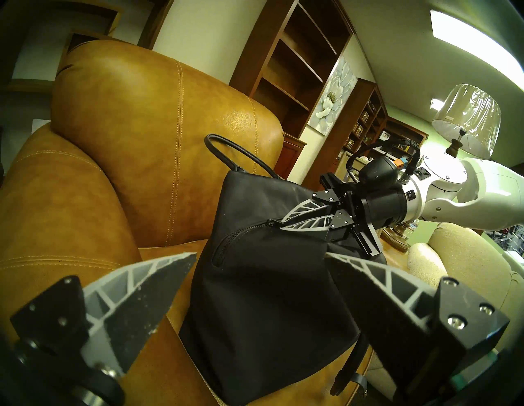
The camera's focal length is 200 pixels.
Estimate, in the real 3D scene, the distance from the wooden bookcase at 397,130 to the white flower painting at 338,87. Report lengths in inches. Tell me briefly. 85.0 inches
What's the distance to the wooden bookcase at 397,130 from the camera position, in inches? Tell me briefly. 152.8 inches, roughly.
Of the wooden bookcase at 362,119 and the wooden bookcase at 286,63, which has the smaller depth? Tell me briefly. The wooden bookcase at 286,63 is closer to the camera.
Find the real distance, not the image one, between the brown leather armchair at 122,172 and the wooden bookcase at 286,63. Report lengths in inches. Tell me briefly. Roughly 77.3 inches in a straight line.
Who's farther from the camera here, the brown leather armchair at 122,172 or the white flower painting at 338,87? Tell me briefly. The white flower painting, by depth.
